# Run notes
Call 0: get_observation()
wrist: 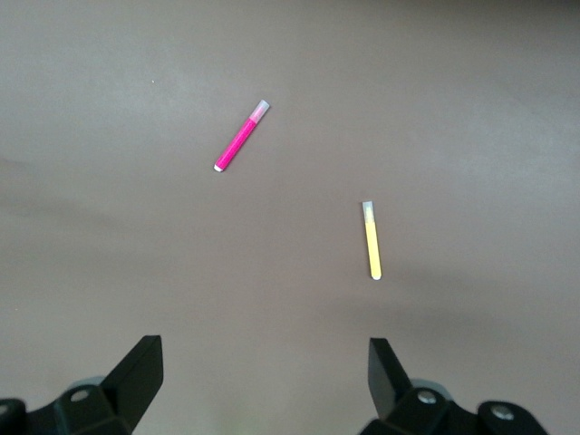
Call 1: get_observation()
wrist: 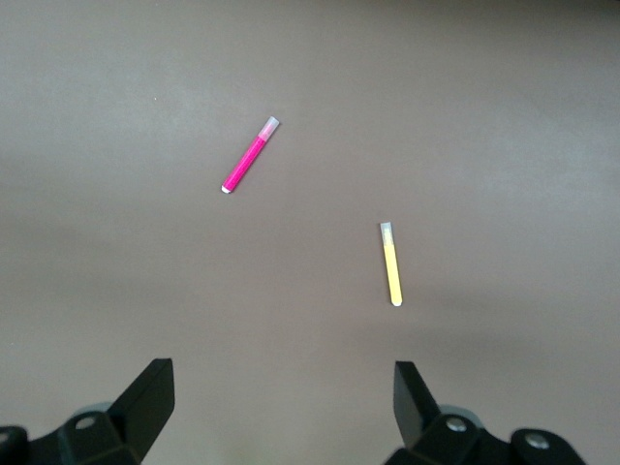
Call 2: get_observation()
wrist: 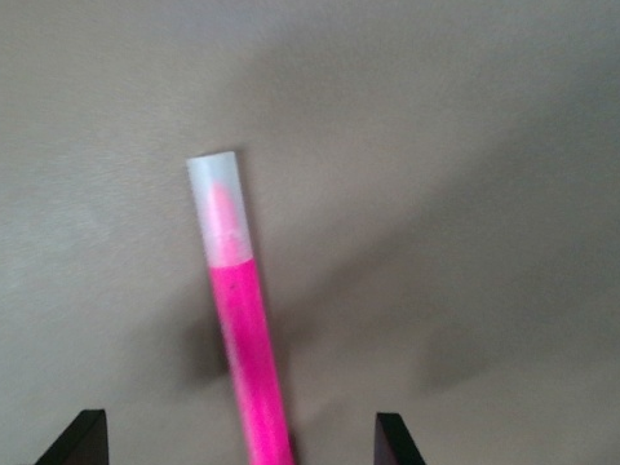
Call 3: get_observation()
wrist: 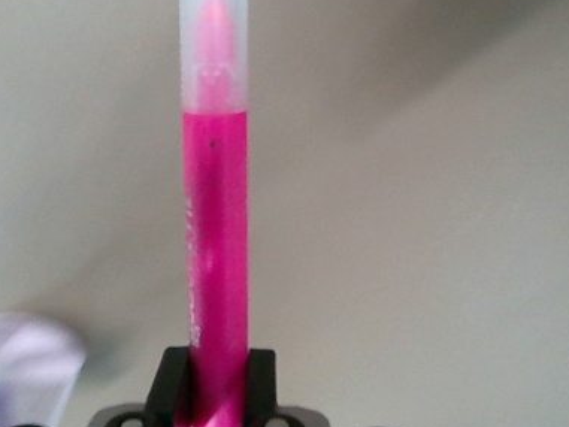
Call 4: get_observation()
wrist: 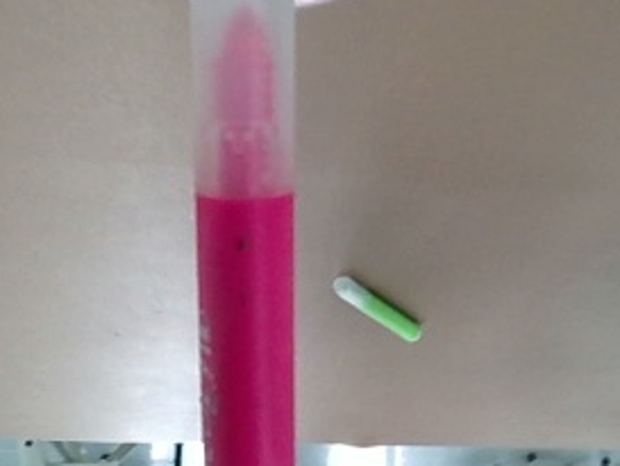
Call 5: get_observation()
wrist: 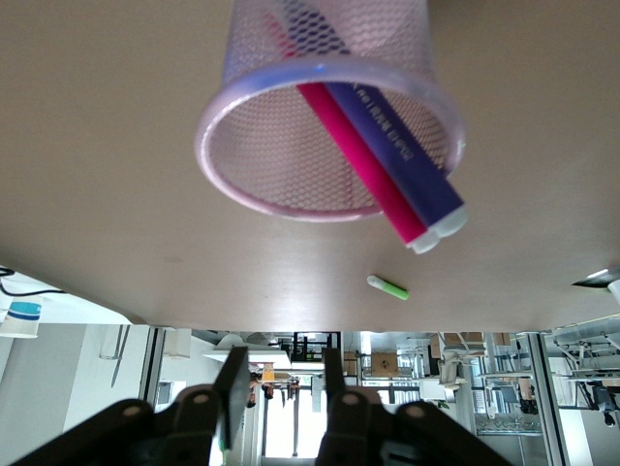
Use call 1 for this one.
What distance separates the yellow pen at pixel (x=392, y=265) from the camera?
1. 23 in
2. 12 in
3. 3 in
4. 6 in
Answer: 1
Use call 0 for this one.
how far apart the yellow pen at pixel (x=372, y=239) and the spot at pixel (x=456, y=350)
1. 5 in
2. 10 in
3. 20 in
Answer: 2
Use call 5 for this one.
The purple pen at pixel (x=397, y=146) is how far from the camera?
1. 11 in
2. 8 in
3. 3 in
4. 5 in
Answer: 4
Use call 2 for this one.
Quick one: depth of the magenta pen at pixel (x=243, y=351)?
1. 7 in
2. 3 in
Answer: 1
